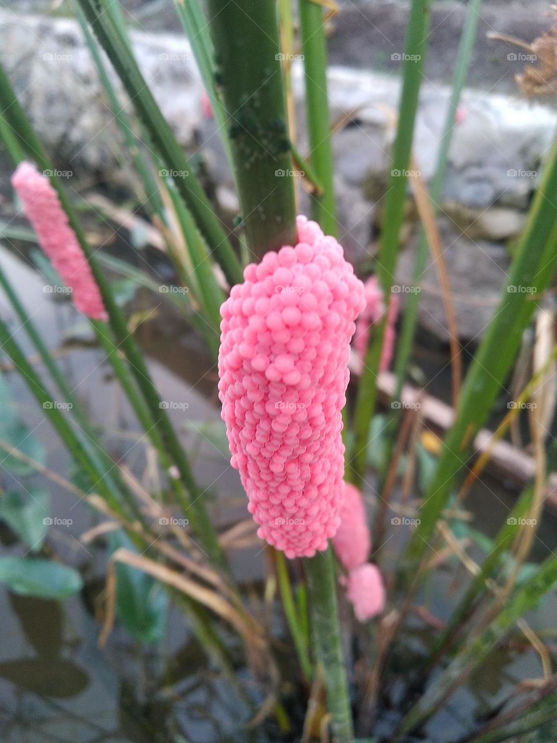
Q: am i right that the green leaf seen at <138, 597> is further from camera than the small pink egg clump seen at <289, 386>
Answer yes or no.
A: Yes.
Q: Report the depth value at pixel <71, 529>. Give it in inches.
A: 11.2 inches.
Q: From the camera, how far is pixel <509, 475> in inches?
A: 11.4 inches.
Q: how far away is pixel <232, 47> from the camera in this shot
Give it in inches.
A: 3.8 inches.
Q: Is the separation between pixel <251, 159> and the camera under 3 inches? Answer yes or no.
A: No.
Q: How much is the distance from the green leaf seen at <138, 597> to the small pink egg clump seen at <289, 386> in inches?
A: 6.1 inches.
